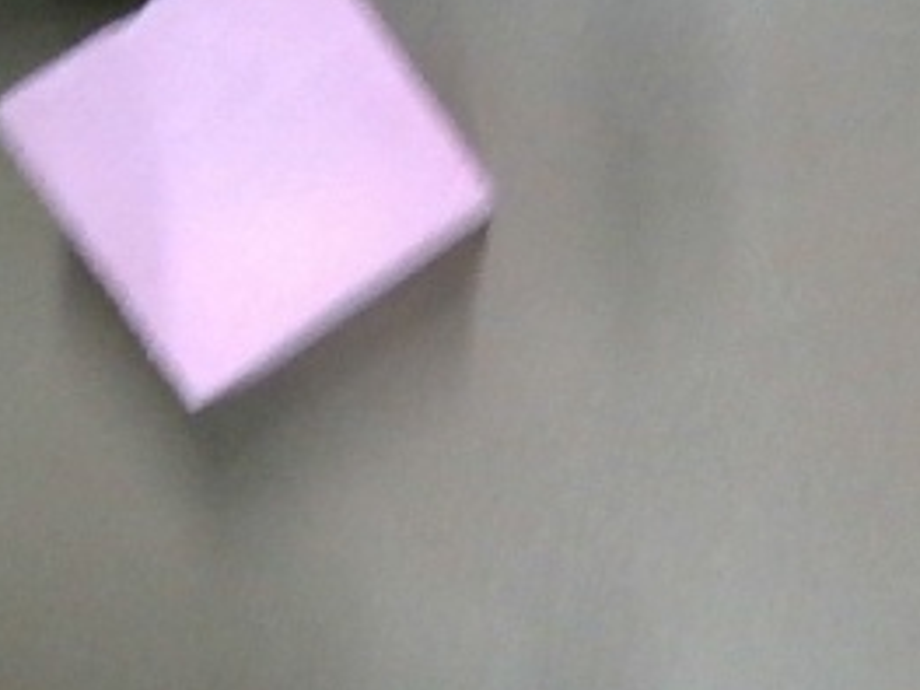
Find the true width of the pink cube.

0.063 m

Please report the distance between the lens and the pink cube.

0.225 m

